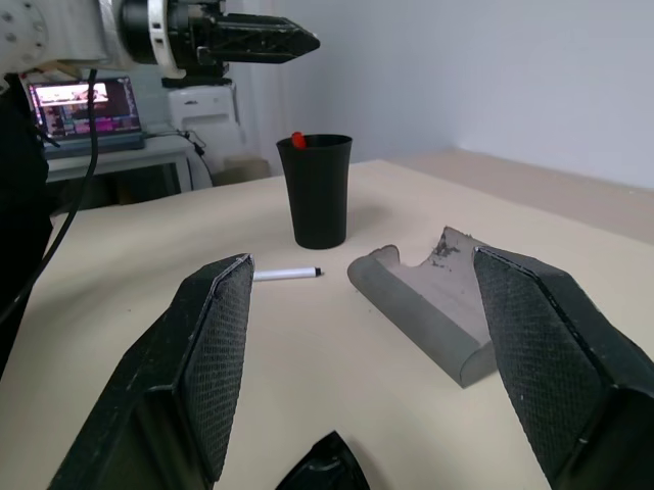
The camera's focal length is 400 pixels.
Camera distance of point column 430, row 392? Its depth is about 0.249 m.
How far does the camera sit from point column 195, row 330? About 0.067 m.
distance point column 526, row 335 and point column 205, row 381 Around 0.059 m.
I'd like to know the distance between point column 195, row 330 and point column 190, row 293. Somewhere around 0.011 m.
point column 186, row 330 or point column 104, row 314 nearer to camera Point column 186, row 330, by the look of it.
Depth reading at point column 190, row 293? About 0.075 m from the camera.
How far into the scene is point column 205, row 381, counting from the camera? I'd estimate 0.067 m.
